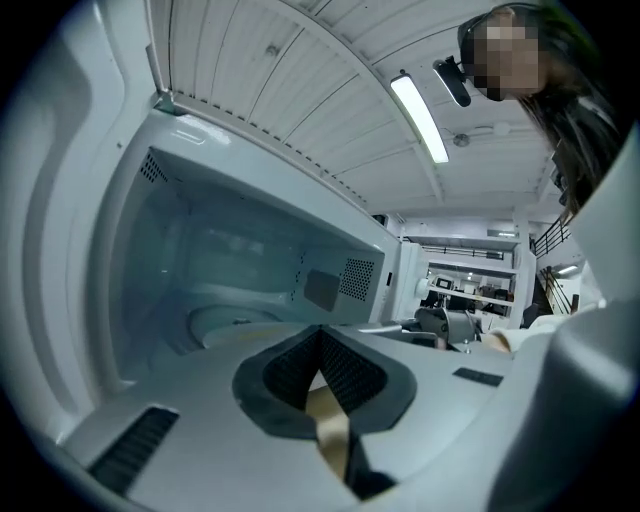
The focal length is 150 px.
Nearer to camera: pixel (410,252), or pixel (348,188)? Closer: pixel (410,252)
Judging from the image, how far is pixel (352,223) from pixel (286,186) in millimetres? About 85 millimeters apart.
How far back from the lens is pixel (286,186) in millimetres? Pixel (286,186) sits about 115 millimeters away.
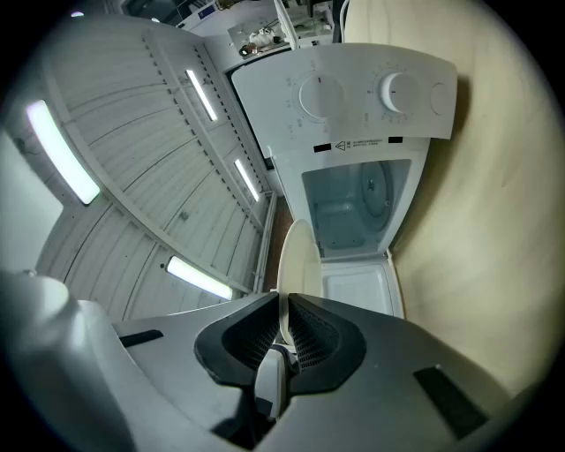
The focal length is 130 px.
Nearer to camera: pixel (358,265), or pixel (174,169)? Closer: pixel (358,265)
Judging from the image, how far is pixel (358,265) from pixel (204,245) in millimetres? About 2408 millimeters apart.
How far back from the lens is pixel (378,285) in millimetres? Pixel (378,285) sits about 302 millimeters away.
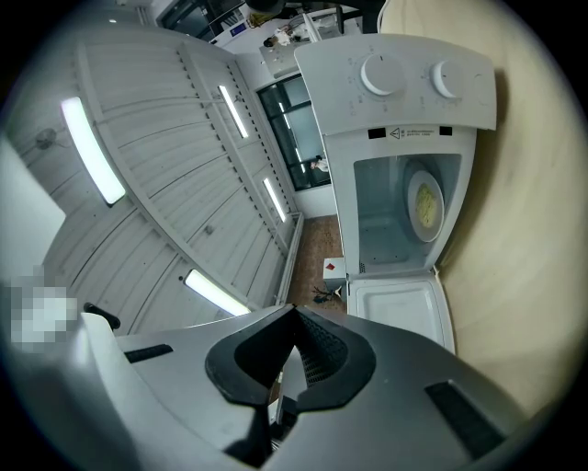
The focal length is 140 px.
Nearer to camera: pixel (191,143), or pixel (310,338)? Closer: pixel (310,338)
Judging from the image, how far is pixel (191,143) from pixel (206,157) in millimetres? About 353 millimeters apart.
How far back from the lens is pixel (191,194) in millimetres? Pixel (191,194) sits about 1730 millimeters away.
